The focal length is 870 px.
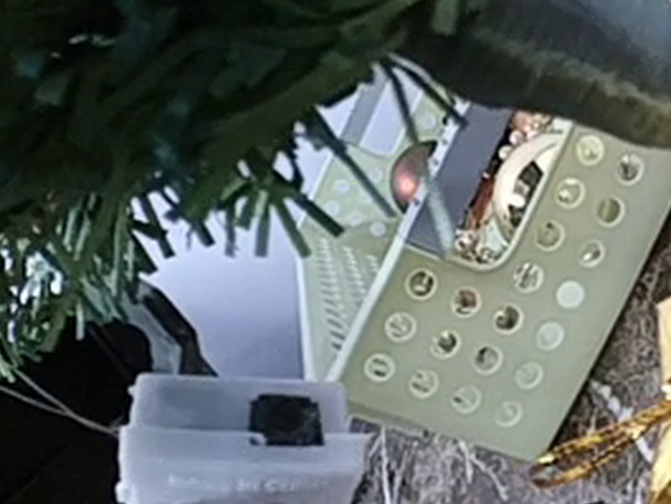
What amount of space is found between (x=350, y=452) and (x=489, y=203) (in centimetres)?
16.1

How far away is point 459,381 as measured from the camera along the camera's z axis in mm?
270

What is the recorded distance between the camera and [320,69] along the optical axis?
6.4 cm

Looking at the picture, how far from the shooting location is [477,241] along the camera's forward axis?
0.257m

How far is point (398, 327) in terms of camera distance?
0.260 m

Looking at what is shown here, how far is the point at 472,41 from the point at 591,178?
20.2 cm

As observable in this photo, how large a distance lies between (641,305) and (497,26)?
8.68 inches

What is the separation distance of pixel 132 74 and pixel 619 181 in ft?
0.745

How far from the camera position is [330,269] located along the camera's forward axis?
43.7cm

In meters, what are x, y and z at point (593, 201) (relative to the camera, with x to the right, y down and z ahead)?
(0.080, -0.015, 0.261)

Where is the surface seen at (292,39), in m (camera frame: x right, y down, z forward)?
(-0.003, -0.015, 0.060)

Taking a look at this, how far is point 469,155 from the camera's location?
0.799ft

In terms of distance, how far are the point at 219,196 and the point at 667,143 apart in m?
0.043

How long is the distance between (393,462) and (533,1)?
40.0 cm

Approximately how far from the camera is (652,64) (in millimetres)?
73

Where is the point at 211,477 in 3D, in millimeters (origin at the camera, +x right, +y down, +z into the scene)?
(-15, 28, 104)

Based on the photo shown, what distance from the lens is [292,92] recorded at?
64 millimetres

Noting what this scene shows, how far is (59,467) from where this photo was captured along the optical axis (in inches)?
9.12
